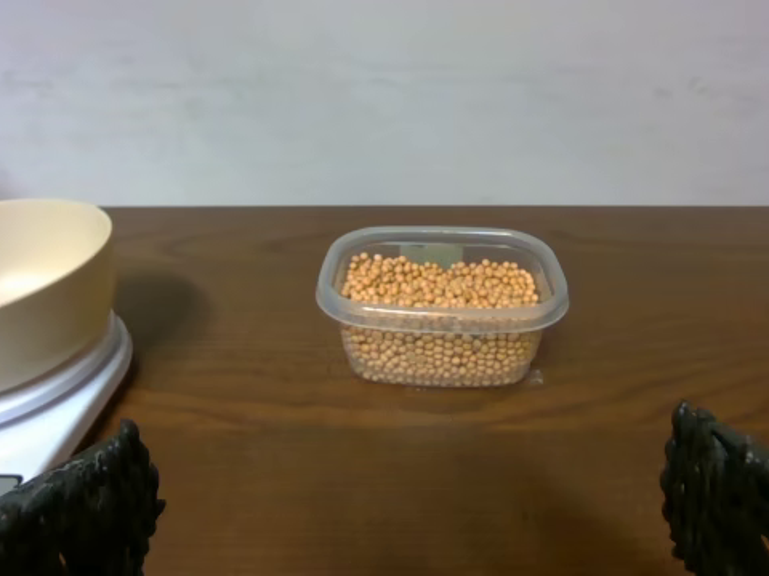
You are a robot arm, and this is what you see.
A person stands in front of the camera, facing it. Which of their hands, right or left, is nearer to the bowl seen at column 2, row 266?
right
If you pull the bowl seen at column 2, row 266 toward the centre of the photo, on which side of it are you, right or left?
right
